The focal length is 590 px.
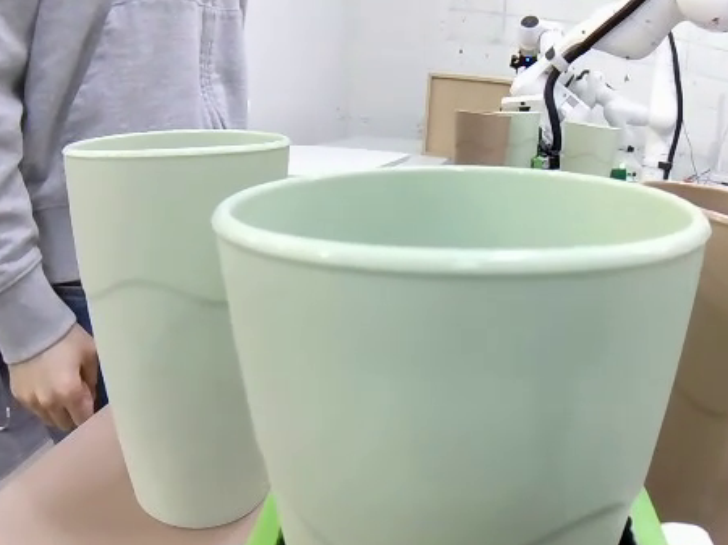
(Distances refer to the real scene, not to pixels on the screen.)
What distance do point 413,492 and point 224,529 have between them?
19.7cm

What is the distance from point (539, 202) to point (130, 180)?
0.412 feet

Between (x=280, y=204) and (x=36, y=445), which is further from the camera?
(x=36, y=445)

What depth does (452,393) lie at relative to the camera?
62 millimetres

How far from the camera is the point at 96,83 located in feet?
1.585

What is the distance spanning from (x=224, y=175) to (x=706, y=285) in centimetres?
14.7

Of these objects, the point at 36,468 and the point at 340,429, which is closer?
the point at 340,429

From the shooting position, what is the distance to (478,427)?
0.064 metres

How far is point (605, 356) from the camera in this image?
0.063 metres

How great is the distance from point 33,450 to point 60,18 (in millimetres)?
1627

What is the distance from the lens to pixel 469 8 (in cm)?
349.5

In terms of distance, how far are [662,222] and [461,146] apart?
79.7cm

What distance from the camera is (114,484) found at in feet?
0.844

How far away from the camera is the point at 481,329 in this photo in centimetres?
5.9

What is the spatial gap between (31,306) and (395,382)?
49.3 cm

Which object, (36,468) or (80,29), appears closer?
(36,468)

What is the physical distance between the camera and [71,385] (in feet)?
1.553

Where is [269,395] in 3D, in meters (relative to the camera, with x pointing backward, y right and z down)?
(-0.076, -0.013, 0.016)

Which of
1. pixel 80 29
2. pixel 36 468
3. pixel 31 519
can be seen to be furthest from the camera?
pixel 80 29

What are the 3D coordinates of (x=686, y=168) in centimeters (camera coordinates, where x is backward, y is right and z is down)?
(-307.0, 188.8, -63.8)

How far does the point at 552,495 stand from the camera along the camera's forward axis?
69 mm

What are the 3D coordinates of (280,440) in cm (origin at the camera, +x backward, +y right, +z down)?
(-7.8, -1.2, 2.3)

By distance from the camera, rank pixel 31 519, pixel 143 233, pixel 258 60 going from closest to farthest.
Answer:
pixel 143 233, pixel 31 519, pixel 258 60
